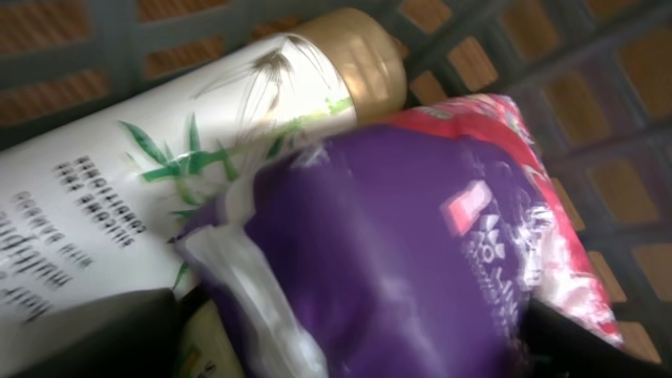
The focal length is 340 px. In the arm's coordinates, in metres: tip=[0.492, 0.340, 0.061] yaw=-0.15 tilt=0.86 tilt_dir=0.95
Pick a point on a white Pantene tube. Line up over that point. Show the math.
White Pantene tube: at (106, 183)
Spot straight below the gripper: (333, 310)
Gap right in the image ≈ -0.059 m
Gap up in the image ≈ 0.027 m
Image right, in the arm's axes = (cos(yaw), sin(yaw)) = (cos(-0.15), sin(-0.15)) = (0.989, -0.149)
Image up, in the arm's axes = (-sin(yaw), cos(yaw)) = (0.149, 0.989)
Move = gap right · image right + gap up · image up = -0.059 · (0.989, -0.149) + 0.027 · (0.149, 0.989) = (-0.054, 0.035) m
New position = tip + move = (0.492, 0.340) + (-0.054, 0.035) = (0.438, 0.375) m
Length of the move = √((-0.054)² + 0.035²) = 0.064 m
Lined up before moving (within 0.02 m)? 0.064 ≥ 0.02, so no
